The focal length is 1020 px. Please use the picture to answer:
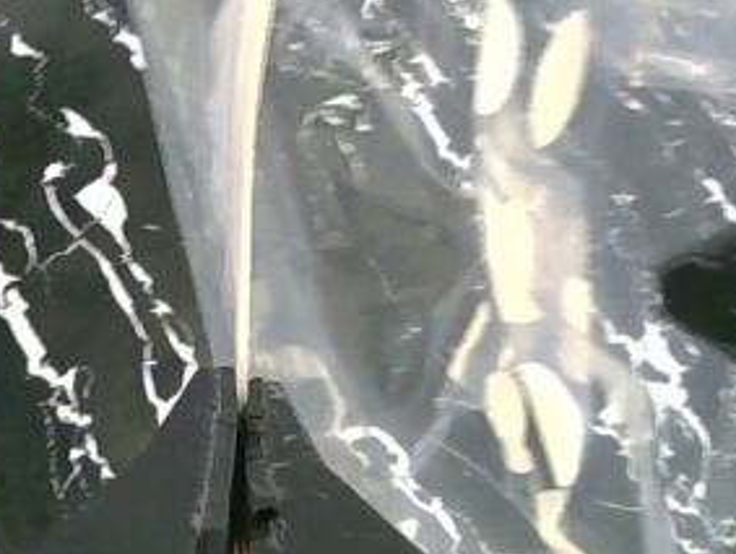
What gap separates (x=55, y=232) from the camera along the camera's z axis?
1.084ft

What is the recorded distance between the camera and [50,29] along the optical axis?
1.152 ft

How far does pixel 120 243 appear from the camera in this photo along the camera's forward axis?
341 mm

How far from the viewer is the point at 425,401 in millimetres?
321

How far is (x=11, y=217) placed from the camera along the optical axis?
1.065 feet

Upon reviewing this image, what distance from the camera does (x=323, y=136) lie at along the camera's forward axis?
12.47 inches

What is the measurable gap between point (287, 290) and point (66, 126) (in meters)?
0.10

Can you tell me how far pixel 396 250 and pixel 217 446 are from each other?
0.21m

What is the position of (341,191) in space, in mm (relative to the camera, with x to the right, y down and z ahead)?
(-9, -27, 316)

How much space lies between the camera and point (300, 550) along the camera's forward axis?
0.08 m

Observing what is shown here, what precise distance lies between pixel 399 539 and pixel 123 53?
0.31 meters

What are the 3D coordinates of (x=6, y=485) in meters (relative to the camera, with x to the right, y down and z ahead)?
(-0.110, 0.064, 0.299)

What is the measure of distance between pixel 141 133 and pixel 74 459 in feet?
0.39

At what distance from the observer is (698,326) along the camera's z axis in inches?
6.82

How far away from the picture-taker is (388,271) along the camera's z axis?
0.32 meters

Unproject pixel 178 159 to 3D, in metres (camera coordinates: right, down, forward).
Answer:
(-0.067, -0.041, 0.352)
